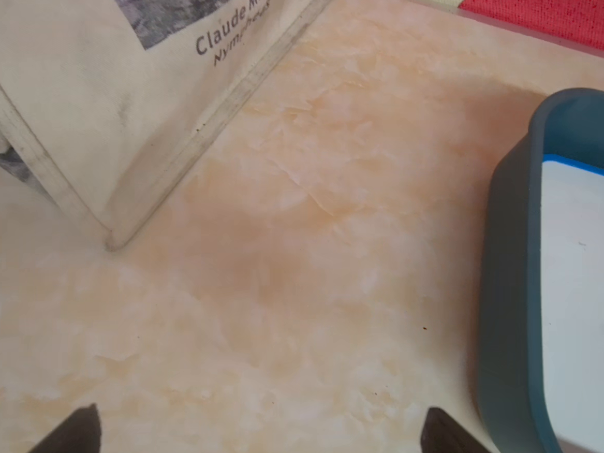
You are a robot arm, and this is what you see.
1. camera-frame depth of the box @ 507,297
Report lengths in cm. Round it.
Around 22 cm
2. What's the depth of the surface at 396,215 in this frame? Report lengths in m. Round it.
Around 0.28 m
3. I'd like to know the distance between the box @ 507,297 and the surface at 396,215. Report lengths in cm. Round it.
Around 9 cm
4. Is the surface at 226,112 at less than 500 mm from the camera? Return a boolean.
True
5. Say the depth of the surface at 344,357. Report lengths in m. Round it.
Around 0.24 m
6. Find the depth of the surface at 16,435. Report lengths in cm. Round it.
Around 18 cm
